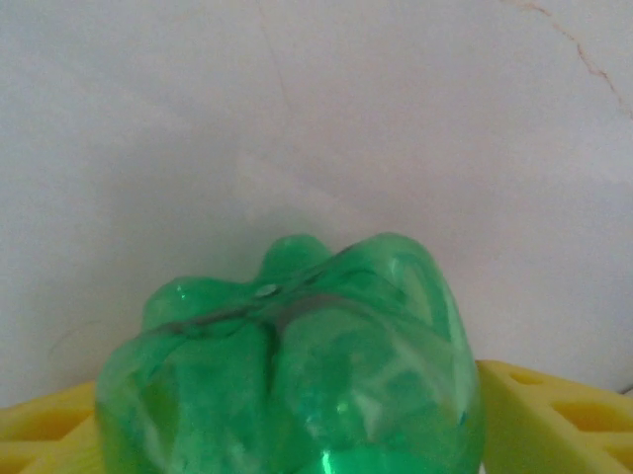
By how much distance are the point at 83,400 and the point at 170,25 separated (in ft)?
0.255

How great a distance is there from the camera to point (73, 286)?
3.25 inches

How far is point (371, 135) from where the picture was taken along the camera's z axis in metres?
0.101

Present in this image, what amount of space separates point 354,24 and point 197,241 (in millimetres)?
66

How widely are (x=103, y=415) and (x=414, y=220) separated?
0.085 metres

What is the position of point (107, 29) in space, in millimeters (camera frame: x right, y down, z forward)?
(-43, -42, 78)

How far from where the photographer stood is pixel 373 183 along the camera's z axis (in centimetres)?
10.4

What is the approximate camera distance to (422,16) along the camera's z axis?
0.102m

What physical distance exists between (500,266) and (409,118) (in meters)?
0.056

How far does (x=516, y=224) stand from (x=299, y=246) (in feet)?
0.240

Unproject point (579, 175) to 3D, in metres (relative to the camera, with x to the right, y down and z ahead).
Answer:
(0.088, -0.021, 0.129)

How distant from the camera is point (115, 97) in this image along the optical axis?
8.0 centimetres

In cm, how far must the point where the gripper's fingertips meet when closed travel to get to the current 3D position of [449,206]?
6.0

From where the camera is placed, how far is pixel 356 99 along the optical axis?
0.323 feet

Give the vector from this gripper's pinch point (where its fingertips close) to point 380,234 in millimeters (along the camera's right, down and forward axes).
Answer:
(16, -35, 12)

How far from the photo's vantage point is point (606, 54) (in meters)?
0.127

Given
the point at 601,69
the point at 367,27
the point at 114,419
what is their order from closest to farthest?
1. the point at 114,419
2. the point at 367,27
3. the point at 601,69

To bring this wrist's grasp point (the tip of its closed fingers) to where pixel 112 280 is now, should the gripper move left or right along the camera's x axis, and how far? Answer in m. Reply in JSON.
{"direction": "left", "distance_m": 0.047}

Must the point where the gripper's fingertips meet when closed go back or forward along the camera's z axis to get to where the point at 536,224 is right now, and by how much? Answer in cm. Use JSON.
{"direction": "forward", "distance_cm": 3.3}

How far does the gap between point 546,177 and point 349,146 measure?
7.0 cm

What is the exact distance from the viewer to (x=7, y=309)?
0.079 metres

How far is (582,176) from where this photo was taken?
0.130 metres

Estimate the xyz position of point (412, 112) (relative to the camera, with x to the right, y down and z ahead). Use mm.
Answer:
(26, -34, 105)

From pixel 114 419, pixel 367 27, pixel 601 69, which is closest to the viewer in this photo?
pixel 114 419

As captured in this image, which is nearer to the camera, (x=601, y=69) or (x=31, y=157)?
(x=31, y=157)
